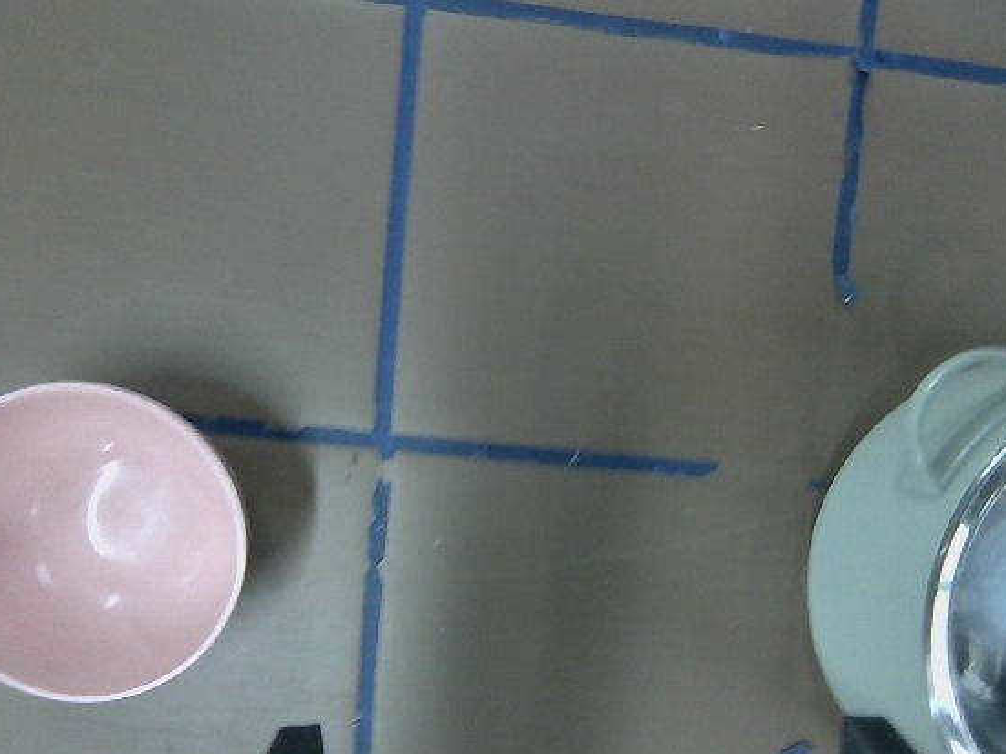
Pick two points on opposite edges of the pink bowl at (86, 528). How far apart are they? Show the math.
Real size: about 14.6 cm
Edges: (83, 384), (83, 700)
Size in the image = 700 - 384 = 316 px
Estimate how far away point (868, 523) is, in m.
0.430
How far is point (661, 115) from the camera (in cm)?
45.9
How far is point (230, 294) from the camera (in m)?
0.452
